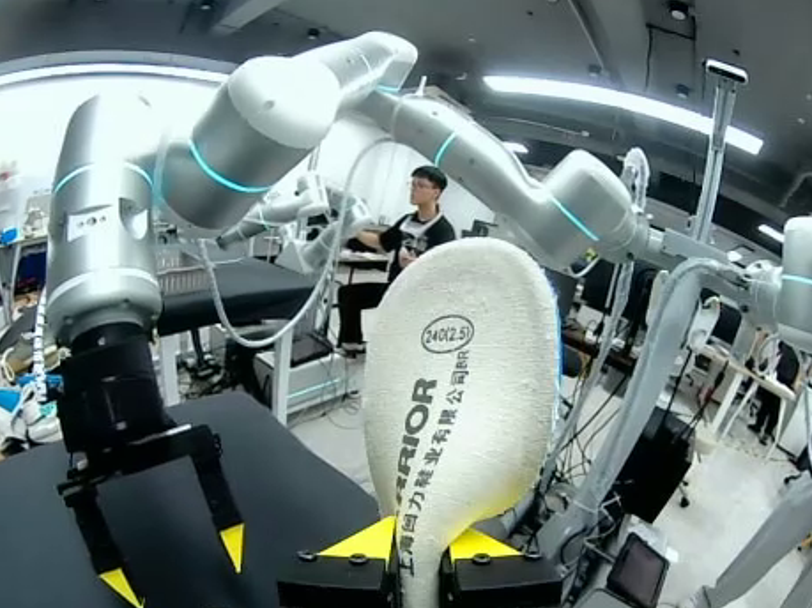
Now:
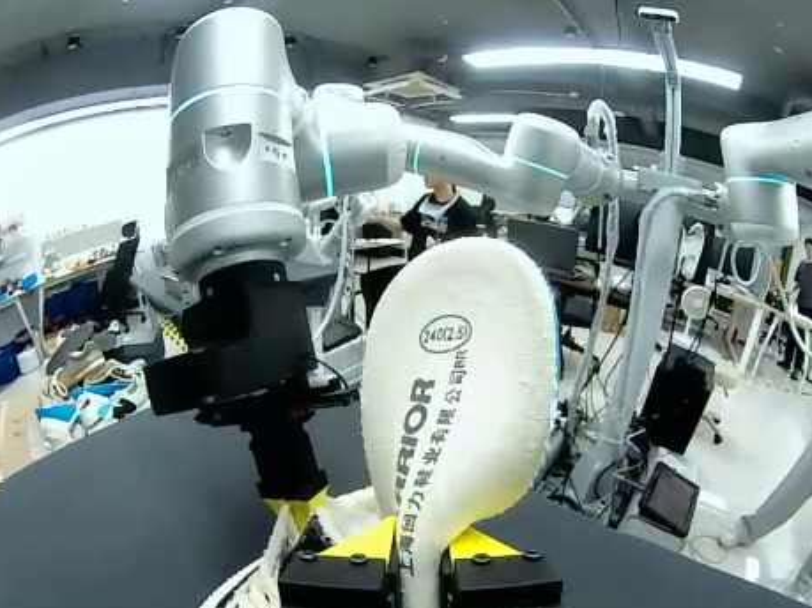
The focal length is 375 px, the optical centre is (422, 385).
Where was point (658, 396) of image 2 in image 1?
[636, 463]
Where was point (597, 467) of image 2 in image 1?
[566, 532]
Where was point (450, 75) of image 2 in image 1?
[464, 94]
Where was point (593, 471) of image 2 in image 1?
[562, 535]
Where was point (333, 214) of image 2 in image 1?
[322, 221]
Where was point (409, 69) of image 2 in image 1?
[424, 82]
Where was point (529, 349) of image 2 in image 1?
moved
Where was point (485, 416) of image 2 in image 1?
moved
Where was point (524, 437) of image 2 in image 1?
moved
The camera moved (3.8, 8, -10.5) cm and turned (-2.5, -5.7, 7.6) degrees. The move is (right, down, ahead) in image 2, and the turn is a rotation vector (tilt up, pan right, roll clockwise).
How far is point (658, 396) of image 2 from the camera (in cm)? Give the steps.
Match in image 1: (636, 463)
Lens distortion: too large to triangulate
Depth by eye ≈ 128.7 cm
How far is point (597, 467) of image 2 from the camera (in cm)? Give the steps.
Match in image 1: (566, 532)
Lens distortion: too large to triangulate
Depth by eye ≈ 117.0 cm
